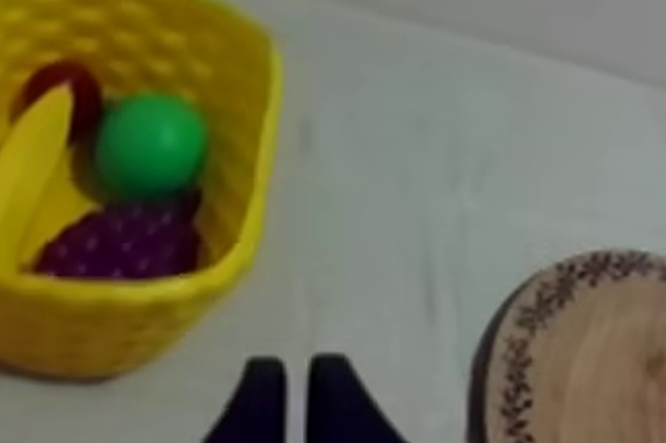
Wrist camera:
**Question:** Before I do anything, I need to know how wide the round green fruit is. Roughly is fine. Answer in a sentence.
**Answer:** The round green fruit is approximately 6cm in width.

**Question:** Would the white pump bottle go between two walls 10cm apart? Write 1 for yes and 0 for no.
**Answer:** I can't see the white pump bottle here.

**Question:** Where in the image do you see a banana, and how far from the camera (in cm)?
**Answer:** (17, 174), 42cm

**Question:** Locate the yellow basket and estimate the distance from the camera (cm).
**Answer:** (203, 308), 35cm

